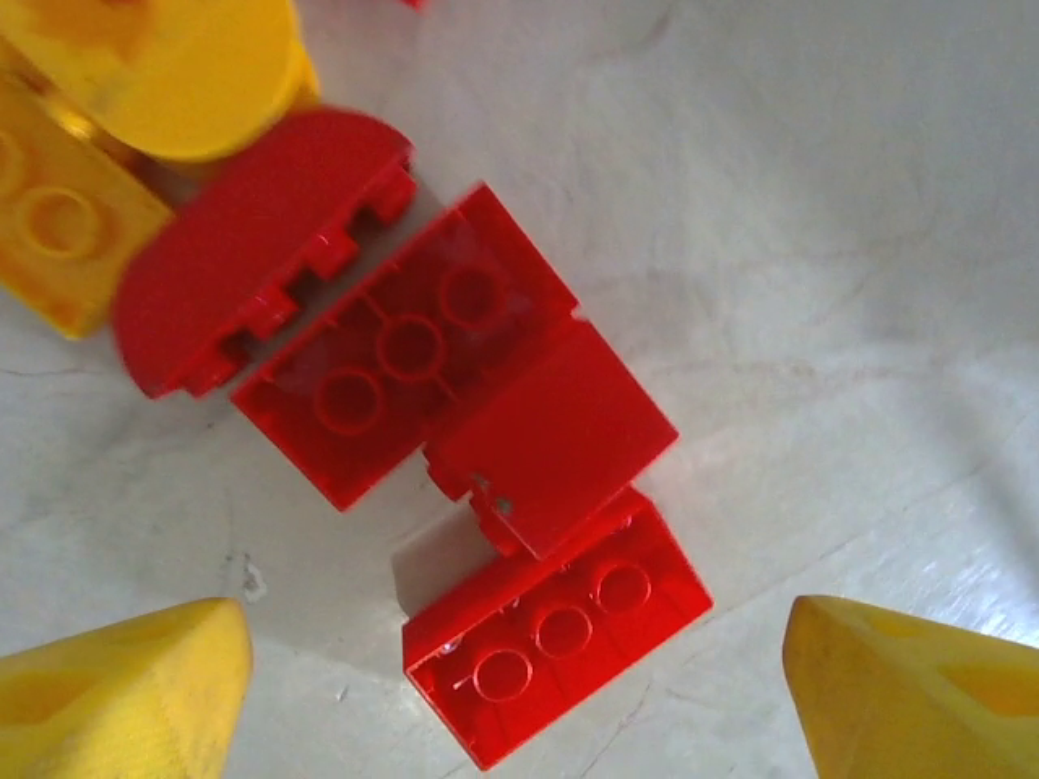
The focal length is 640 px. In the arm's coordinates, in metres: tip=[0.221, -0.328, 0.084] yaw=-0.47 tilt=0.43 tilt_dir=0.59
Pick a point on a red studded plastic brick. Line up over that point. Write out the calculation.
Red studded plastic brick: at (504, 656)
Going straight down, the gripper lands at: (456, 517)
Offset right in the picture ≈ 0.008 m
Offset up in the picture ≈ -0.026 m
Picture right, in the arm's axes = (cos(yaw), sin(yaw)) = (cos(-0.47), sin(-0.47)) = (0.892, -0.453)
Picture up, in the arm's axes = (-sin(yaw), cos(yaw)) = (0.453, 0.892)
Move = offset right × picture right + offset up × picture up = 0.008 × (0.892, -0.453) + (-0.026) × (0.453, 0.892) = (-0.005, -0.027) m
Goal = tip + move = (0.221, -0.328) + (-0.005, -0.027) = (0.216, -0.355) m
Distance to move = √((-0.005)² + (-0.027)²) = 0.027 m
Lined up before the move (within 0.02 m)? 0.027 ≥ 0.02, so no
